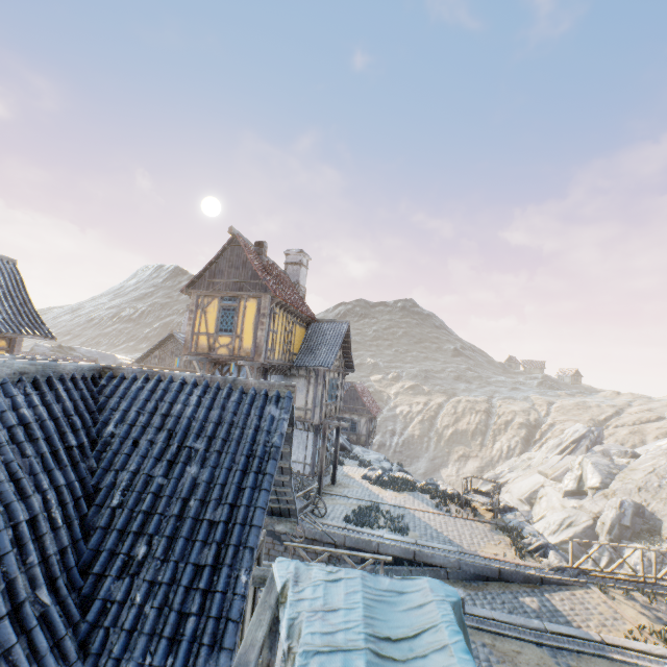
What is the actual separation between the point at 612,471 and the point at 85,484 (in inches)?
1779

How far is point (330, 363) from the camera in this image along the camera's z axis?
18000 mm

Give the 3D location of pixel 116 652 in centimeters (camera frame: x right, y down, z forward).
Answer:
(-190, 279, 292)

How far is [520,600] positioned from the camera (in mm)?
11547

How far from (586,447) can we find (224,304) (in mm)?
45247

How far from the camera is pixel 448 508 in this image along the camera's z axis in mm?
18438

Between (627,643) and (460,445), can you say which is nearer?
(627,643)

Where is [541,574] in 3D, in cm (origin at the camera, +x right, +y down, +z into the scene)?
(771, 895, 1237)

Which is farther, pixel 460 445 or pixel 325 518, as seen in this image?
pixel 460 445

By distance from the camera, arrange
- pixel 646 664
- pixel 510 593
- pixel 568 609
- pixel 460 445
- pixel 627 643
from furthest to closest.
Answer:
pixel 460 445 → pixel 510 593 → pixel 568 609 → pixel 627 643 → pixel 646 664

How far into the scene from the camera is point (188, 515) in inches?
149

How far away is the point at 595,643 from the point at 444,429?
54.2 meters

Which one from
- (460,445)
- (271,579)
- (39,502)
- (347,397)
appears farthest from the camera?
(460,445)

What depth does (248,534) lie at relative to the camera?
3.66m

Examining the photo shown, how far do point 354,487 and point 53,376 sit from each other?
1901 cm

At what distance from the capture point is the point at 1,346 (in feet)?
37.3

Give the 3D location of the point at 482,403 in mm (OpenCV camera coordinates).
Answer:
(30420, 14410, 68312)

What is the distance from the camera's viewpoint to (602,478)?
33219 millimetres

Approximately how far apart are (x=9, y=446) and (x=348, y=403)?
103ft

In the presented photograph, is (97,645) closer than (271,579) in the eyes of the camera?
Yes

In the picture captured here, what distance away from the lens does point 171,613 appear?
3.14 m

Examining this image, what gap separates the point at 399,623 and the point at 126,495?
443cm

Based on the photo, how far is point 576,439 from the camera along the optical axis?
137 feet
